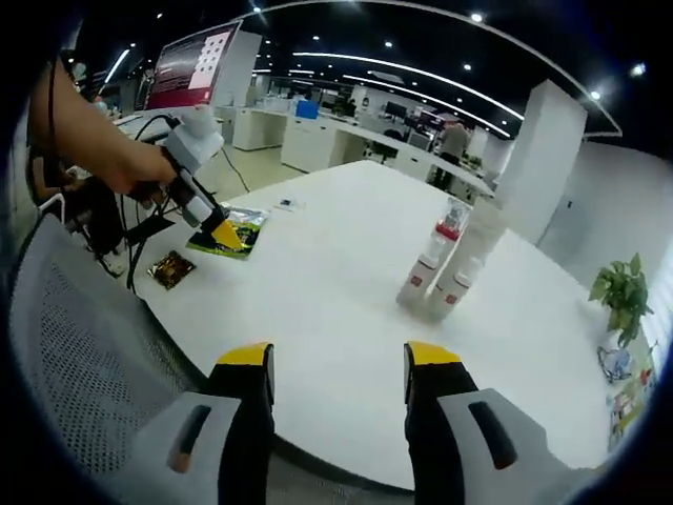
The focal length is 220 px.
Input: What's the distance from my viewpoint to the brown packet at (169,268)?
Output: That's 25.6 cm.
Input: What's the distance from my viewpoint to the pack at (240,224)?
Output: That's 38.4 cm.
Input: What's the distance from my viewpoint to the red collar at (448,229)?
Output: That's 27.6 cm.
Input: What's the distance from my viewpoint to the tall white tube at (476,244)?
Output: That's 26.0 cm.
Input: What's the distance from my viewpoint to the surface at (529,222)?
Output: That's 198.8 cm.
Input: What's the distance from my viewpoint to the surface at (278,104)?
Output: That's 287.0 cm.
